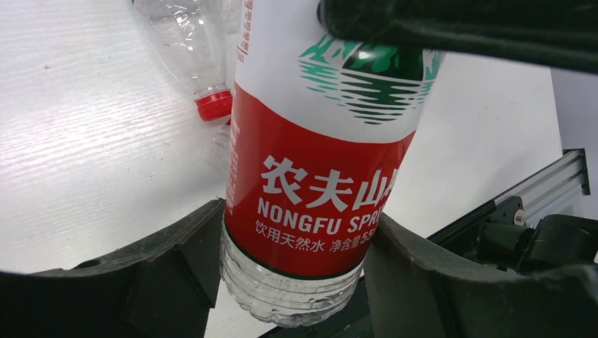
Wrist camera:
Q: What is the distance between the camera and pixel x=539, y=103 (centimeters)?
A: around 51.8 centimeters
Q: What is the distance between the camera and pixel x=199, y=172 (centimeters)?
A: around 28.9 centimeters
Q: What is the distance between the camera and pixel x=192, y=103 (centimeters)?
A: around 28.4 centimeters
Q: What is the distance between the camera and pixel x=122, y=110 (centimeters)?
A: around 26.1 centimeters
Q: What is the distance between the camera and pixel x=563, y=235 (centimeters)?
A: around 34.1 centimeters
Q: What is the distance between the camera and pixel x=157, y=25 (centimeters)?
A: around 22.7 centimeters
